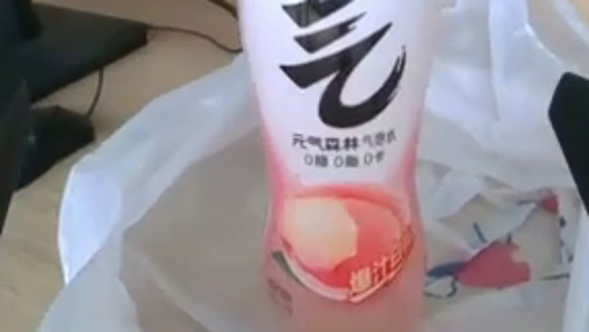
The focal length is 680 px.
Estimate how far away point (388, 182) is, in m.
0.24
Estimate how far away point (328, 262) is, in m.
0.25
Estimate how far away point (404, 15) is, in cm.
20.6
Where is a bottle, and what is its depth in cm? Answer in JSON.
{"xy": [338, 11], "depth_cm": 20.0}
